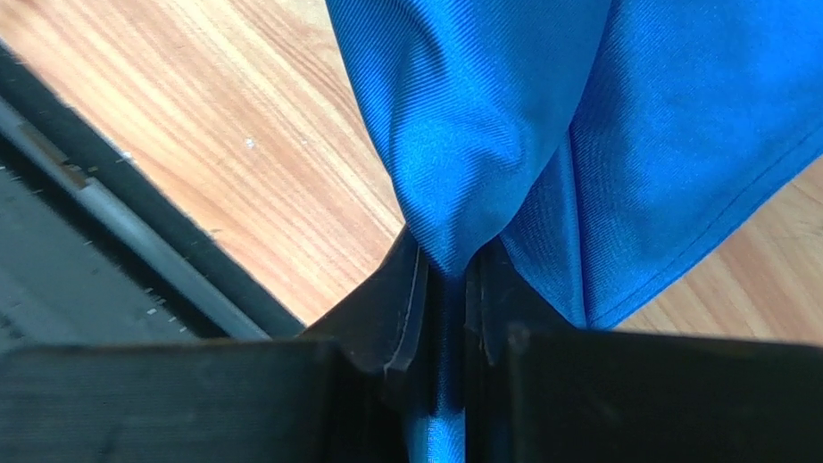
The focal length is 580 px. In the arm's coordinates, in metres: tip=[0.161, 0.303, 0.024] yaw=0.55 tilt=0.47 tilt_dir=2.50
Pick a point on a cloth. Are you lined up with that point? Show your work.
Cloth: pixel (634, 17)
Spot straight below the gripper: (452, 212)
Gap right in the picture ≈ 0.041 m
Gap up in the picture ≈ 0.056 m
Picture right, in the arm's axes = (cos(yaw), sin(yaw)) = (cos(0.55), sin(0.55)) = (0.853, 0.523)
Picture up, in the arm's axes = (-sin(yaw), cos(yaw)) = (-0.523, 0.853)
Move = gap right * picture right + gap up * picture up = 0.041 * (0.853, 0.523) + 0.056 * (-0.523, 0.853) = (0.006, 0.069) m
Goal = tip + move = (0.161, 0.303) + (0.006, 0.069) = (0.167, 0.372) m
Length of the move = sqrt(0.006^2 + 0.069^2) = 0.069 m
Lined up (within 0.02 m)? 0.069 >= 0.02, so no
